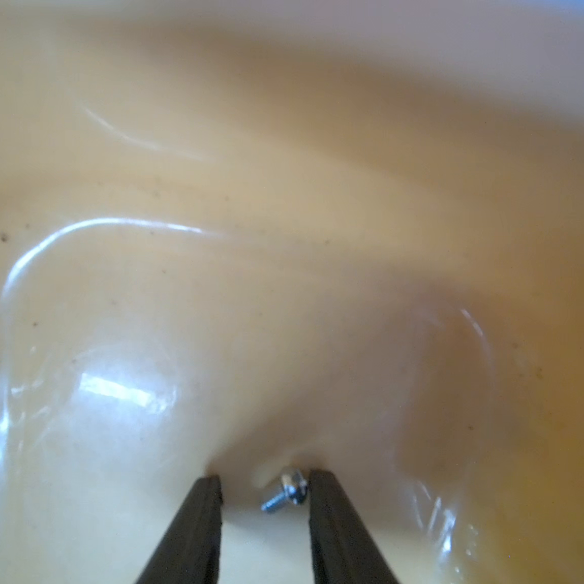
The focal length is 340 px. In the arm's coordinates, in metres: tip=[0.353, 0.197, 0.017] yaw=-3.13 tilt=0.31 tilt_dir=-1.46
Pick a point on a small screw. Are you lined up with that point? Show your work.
Small screw: pixel (285, 492)
Going straight down, the gripper lands at: (264, 482)
Offset right in the picture ≈ 0.006 m
Offset up in the picture ≈ -0.002 m
Picture right, in the arm's axes = (cos(yaw), sin(yaw)) = (cos(-3.13), sin(-3.13)) = (-1.000, -0.012)
Picture up, in the arm's axes = (-sin(yaw), cos(yaw)) = (0.012, -1.000)
Move = offset right × picture right + offset up × picture up = 0.006 × (-1.000, -0.012) + (-0.002) × (0.012, -1.000) = (-0.006, 0.002) m
Target = tip + move = (0.353, 0.197) + (-0.006, 0.002) = (0.347, 0.199) m
Distance to move = √((-0.006)² + 0.002²) = 0.006 m
Lined up (within 0.02 m)? 0.006 < 0.02, so yes
